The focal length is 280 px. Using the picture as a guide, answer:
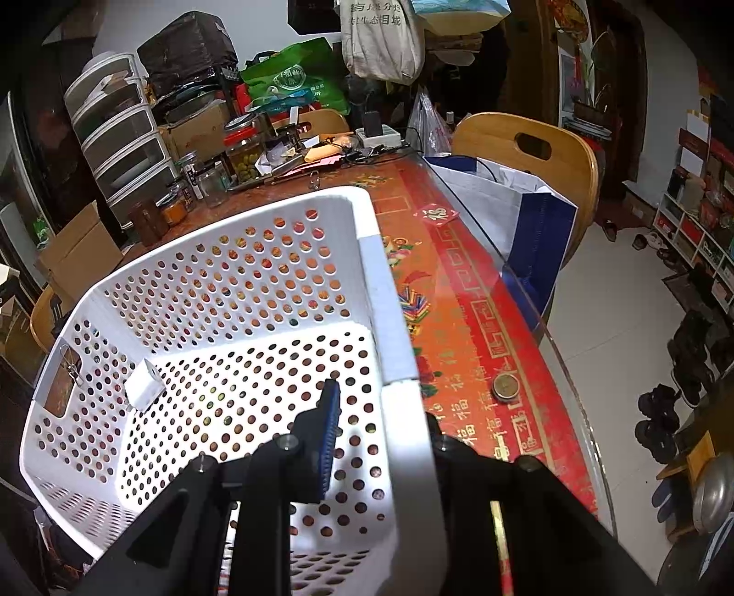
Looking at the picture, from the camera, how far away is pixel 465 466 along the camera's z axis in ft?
0.220

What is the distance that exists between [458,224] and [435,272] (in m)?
0.108

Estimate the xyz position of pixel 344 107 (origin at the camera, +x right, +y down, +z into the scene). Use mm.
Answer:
(-85, -863, 961)

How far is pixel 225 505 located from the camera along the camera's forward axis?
0.063 meters

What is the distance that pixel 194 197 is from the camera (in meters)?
0.660

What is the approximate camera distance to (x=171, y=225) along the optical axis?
60.5 cm

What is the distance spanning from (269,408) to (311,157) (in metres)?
0.585

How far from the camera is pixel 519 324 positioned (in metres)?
0.233

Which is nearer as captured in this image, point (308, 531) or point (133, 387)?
point (308, 531)

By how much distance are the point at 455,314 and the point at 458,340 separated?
30 millimetres

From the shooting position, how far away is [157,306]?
208 mm

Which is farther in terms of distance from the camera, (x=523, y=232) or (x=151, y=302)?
(x=523, y=232)

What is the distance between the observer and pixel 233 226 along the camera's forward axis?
174 millimetres

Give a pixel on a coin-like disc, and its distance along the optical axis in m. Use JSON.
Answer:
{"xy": [505, 388], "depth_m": 0.192}

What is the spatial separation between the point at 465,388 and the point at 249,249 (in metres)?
0.192

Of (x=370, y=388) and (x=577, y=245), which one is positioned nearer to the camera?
(x=370, y=388)

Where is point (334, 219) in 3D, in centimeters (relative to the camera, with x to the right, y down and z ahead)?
(-1.9, -6.1, 17.6)

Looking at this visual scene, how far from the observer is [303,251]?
0.193 metres

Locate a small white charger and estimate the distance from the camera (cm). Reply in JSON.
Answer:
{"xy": [145, 385], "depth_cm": 20.6}
